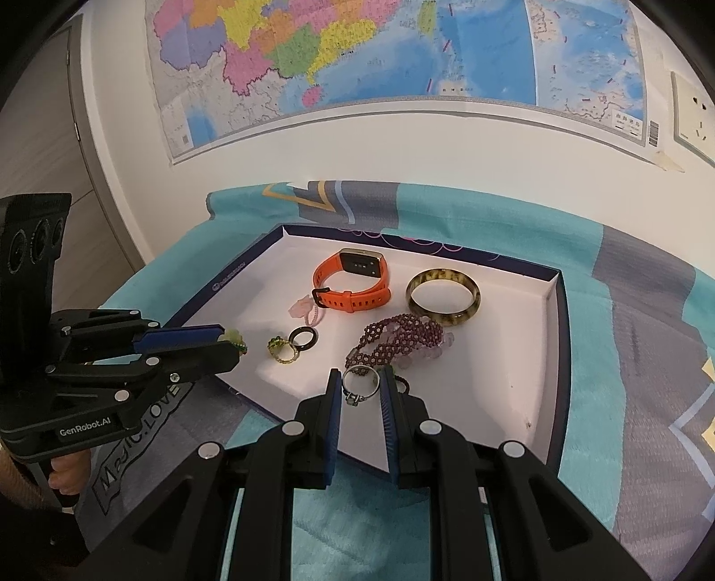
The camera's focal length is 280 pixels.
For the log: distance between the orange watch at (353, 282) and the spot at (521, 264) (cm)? 15.0 cm
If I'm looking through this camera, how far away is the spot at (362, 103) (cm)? 26.6 cm
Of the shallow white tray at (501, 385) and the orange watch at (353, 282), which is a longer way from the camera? The orange watch
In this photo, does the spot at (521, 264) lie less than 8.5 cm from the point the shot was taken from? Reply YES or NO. NO
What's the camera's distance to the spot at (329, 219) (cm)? 38.9 cm
